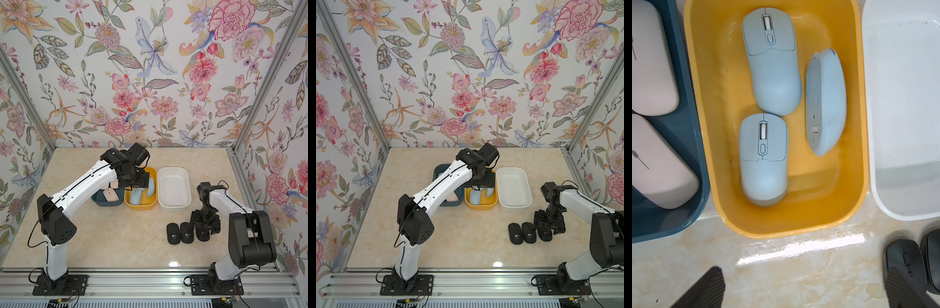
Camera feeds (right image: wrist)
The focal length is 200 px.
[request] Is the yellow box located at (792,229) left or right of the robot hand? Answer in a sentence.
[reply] The answer is left.
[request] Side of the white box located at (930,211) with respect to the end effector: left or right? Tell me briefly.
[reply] Right!
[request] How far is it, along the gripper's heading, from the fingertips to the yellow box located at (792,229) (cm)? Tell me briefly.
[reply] Something like 10.2 cm.
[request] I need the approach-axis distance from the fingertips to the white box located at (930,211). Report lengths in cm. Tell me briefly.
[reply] Looks like 12.8 cm.
